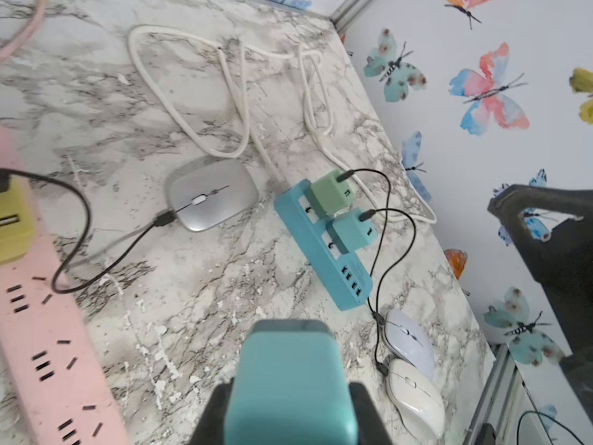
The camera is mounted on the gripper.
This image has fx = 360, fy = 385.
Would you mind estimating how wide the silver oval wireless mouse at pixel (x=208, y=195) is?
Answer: Best guess: 5.7cm.
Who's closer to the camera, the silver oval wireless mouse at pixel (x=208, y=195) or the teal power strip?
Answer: I'd say the silver oval wireless mouse.
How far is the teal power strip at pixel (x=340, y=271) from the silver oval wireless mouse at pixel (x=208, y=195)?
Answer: The distance is about 18.5cm.
